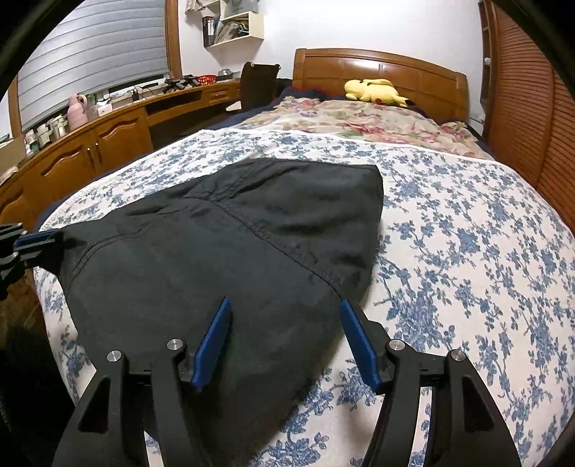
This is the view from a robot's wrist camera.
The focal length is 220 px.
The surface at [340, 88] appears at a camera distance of 136.5 centimeters.
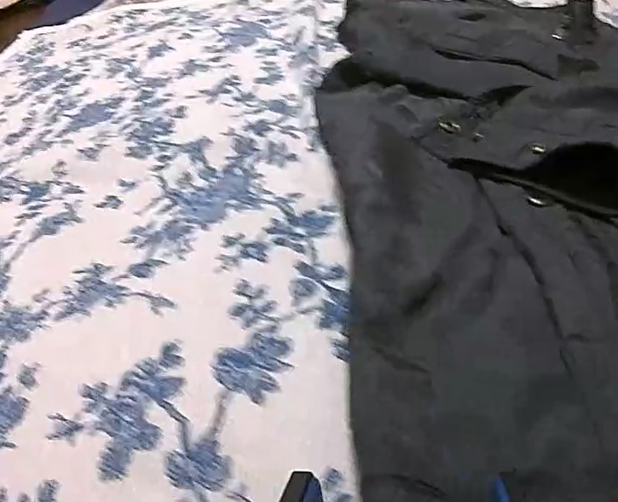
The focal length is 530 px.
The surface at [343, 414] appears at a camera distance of 14.1 centimeters.
